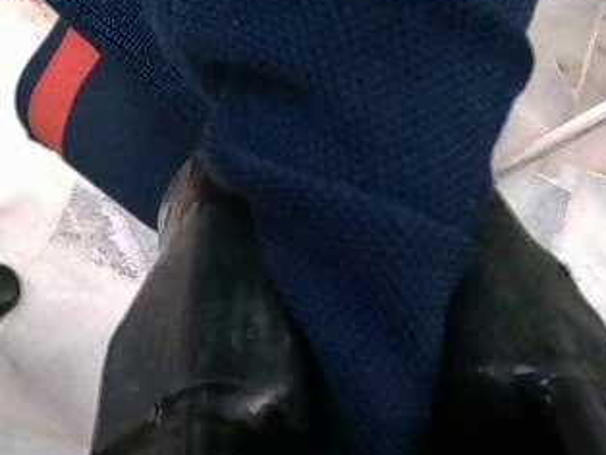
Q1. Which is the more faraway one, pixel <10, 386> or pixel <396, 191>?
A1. pixel <10, 386>

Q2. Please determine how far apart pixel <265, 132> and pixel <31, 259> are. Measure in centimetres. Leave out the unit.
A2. 83.7

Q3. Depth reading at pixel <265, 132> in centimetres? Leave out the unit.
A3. 6.0

